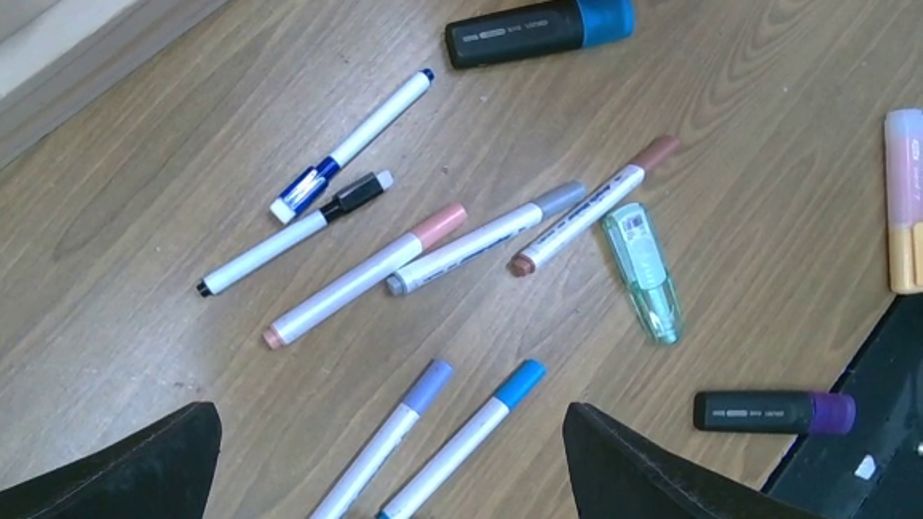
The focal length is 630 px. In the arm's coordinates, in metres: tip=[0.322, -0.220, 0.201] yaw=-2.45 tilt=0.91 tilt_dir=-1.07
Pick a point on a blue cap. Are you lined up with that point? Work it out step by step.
Blue cap: at (609, 15)
Spot straight below the gripper: (320, 378)
Error right in the image ≈ 0.153 m
Error up in the image ≈ 0.198 m
Image right, in the arm's axes = (cos(yaw), sin(yaw)) = (cos(-2.45), sin(-2.45)) = (-0.770, -0.638)
Image up, in the arm's axes = (-sin(yaw), cos(yaw)) = (0.638, -0.770)
Move = error right * image right + error up * image up = 0.153 * (-0.770, -0.638) + 0.198 * (0.638, -0.770) = (0.009, -0.250) m
Goal = tip + move = (0.322, -0.220) + (0.009, -0.250) = (0.331, -0.470) m
Distance to move = sqrt(0.009^2 + (-0.250)^2) = 0.250 m
Lined up (within 0.02 m)? 0.250 >= 0.02, so no
